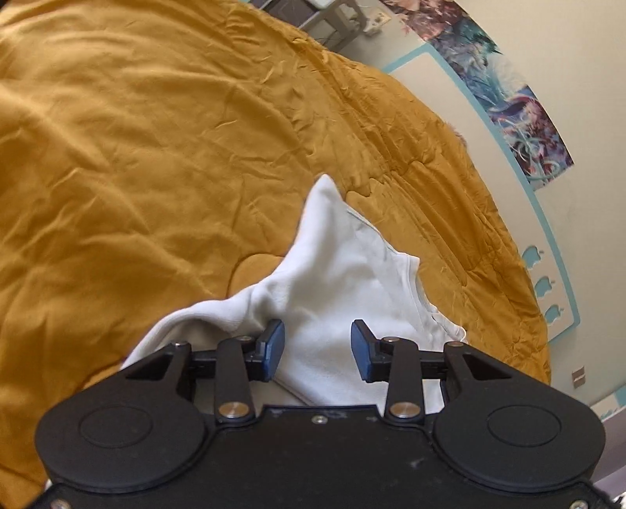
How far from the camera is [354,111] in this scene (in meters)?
0.563

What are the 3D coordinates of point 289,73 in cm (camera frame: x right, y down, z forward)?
(-4.7, -26.5, 36.1)

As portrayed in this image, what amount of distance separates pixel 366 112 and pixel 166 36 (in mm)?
531

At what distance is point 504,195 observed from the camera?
1.025 metres

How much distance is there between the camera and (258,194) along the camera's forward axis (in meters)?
0.198

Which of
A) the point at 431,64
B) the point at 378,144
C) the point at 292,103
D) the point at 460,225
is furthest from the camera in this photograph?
the point at 431,64

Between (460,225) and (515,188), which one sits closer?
(460,225)

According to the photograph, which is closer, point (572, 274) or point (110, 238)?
point (110, 238)

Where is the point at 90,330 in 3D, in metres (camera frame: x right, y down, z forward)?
(-0.079, 0.025, 0.074)

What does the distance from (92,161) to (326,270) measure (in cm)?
16.8

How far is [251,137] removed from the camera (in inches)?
8.47

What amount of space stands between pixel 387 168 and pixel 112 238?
576mm

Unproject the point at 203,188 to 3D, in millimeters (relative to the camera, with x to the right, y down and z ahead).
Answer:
(-67, -39, 152)

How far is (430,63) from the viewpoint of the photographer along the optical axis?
95.2 cm

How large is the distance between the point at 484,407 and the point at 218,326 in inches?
4.02

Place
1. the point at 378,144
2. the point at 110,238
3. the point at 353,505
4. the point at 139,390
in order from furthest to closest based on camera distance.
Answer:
the point at 378,144 > the point at 110,238 > the point at 139,390 > the point at 353,505

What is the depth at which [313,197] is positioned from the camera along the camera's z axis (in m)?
0.254

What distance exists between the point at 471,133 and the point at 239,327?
1207 millimetres

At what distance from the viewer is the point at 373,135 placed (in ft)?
1.917

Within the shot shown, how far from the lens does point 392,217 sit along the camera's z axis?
1.449ft

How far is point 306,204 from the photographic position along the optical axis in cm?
24.5

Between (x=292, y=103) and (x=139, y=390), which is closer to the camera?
(x=139, y=390)

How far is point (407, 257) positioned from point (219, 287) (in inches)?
11.36
